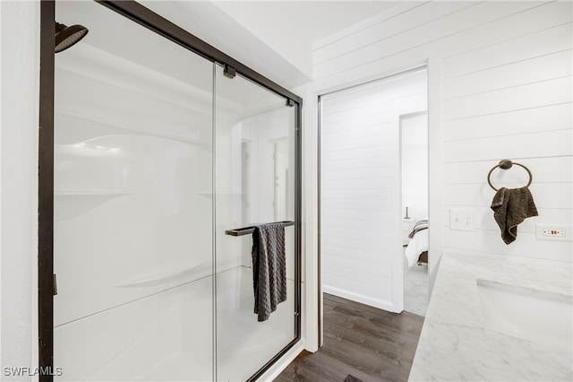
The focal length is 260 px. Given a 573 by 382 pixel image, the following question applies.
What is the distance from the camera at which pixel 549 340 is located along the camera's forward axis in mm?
839

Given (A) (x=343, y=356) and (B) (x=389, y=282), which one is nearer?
(A) (x=343, y=356)

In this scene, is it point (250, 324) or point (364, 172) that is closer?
point (250, 324)

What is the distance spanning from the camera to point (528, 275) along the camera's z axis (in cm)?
113

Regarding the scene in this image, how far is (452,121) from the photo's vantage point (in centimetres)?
155

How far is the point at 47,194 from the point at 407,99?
9.47 ft

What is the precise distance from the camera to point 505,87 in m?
1.40

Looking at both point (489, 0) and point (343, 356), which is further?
point (343, 356)

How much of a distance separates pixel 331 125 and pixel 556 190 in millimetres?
2230

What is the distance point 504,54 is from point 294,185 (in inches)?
59.0

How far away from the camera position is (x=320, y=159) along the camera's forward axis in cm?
222

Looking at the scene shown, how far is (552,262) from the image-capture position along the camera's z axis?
1264 mm

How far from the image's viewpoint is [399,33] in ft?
5.74

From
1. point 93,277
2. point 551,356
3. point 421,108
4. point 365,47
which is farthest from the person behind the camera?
point 421,108

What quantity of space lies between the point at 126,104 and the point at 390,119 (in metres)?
2.42

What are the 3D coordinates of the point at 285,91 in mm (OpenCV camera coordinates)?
(-10, -761, 2010)

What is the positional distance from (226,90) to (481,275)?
1.64m

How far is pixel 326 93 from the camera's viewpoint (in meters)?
2.13

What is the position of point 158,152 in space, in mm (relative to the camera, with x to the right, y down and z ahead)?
(-714, -211, 1451)

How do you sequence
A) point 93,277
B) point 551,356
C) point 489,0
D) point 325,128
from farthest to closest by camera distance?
point 325,128 > point 489,0 > point 93,277 > point 551,356

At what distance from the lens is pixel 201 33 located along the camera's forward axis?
1.46m

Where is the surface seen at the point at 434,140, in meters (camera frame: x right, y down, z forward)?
(0.91, -0.31, 1.61)

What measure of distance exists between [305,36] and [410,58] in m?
0.80
